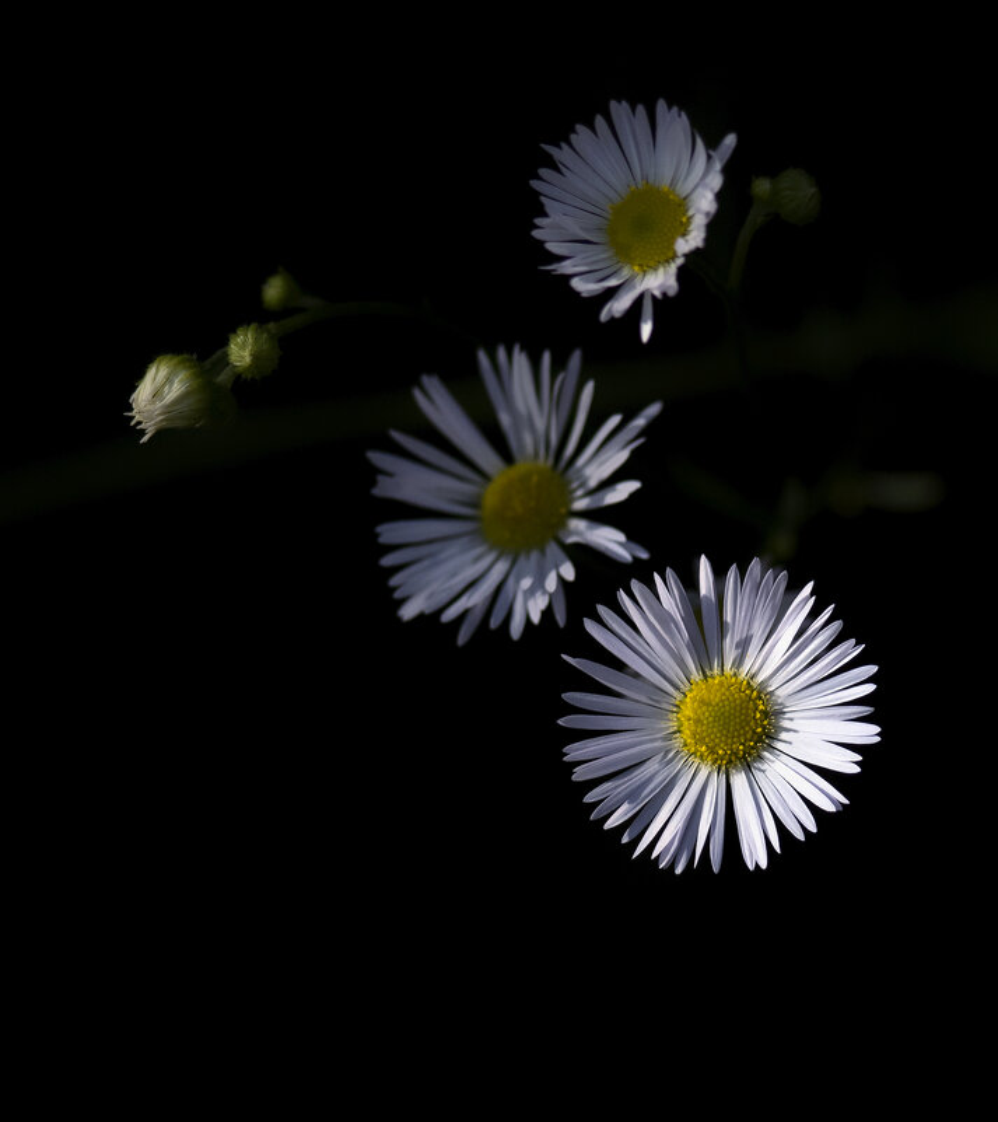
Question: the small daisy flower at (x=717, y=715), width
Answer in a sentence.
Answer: The real width of the small daisy flower at (x=717, y=715) is roughly 2.0 cm.

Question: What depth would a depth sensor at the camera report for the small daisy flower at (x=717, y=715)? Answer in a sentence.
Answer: The camera sees the small daisy flower at (x=717, y=715) at a depth of 11.1 cm.

